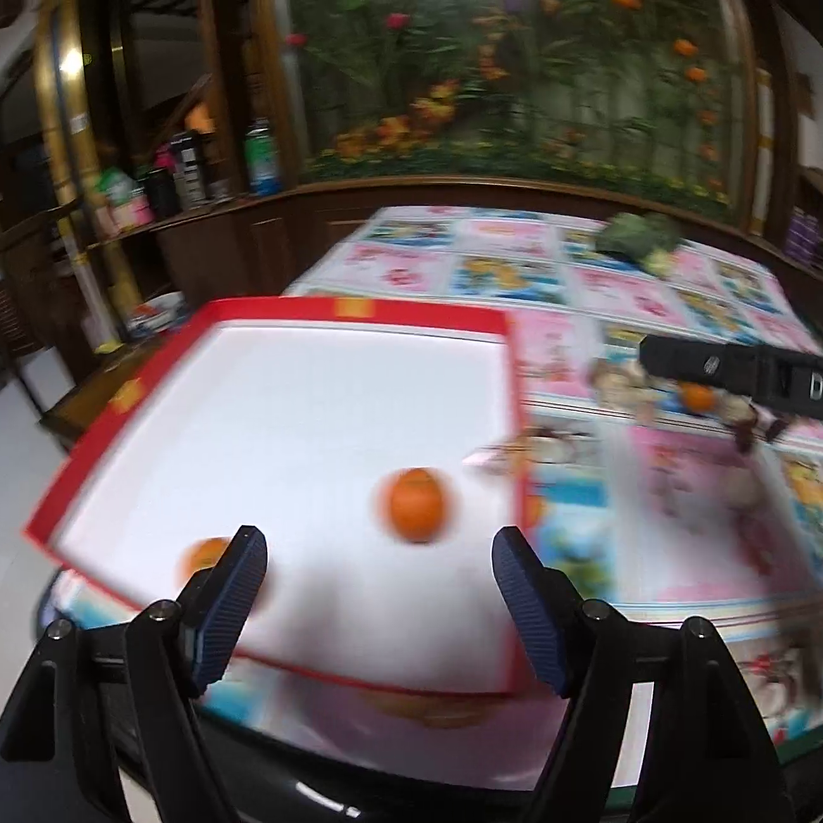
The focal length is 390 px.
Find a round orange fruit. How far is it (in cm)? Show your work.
Position in the image: (413, 496)
Endpoints: (415, 468), (415, 542)
Span in the image = 542 − 468 = 74 px
Real span ≈ 3.2 cm
Distance from the camera = focal length × real span ÷ span in the image = 390 × 3.2 ÷ 74 = 16.9 cm
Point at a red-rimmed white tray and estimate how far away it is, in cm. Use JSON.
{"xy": [276, 415], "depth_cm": 24.0}
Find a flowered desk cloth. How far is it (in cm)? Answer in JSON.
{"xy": [635, 518], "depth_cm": 17.1}
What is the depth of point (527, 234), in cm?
50.5
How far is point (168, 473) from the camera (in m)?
0.21
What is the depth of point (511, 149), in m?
1.04
